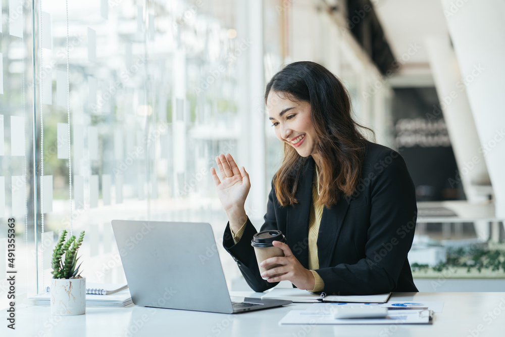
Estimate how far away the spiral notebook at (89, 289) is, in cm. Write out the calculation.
Opposite edges: (46, 286), (122, 289)
Physical size ≈ 20.0 cm
Size in pixels = √((122 − 46)² + (289 − 286)²) = 76 px
Focal length ≈ 1180 px
Depth = focal length × physical size / size in pixels = 1180 × 20.0 / 76 = 310.5 cm
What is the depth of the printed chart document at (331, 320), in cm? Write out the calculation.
Opposite edges: (283, 317), (432, 317)
Physical size ≈ 34.7 cm
Size in pixels = 432 − 283 = 149 px
Depth = focal length × physical size / size in pixels = 1180 × 34.7 / 149 = 274.8 cm
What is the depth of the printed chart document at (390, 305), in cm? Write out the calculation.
Opposite edges: (315, 306), (442, 306)
Physical size ≈ 30.9 cm
Size in pixels = 442 − 315 = 127 px
Depth = focal length × physical size / size in pixels = 1180 × 30.9 / 127 = 287.1 cm
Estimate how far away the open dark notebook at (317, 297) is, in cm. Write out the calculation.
Opposite edges: (264, 294), (389, 296)
Physical size ≈ 31.8 cm
Size in pixels = √((389 − 264)² + (296 − 294)²) = 125 px
Depth = focal length × physical size / size in pixels = 1180 × 31.8 / 125 = 300.2 cm
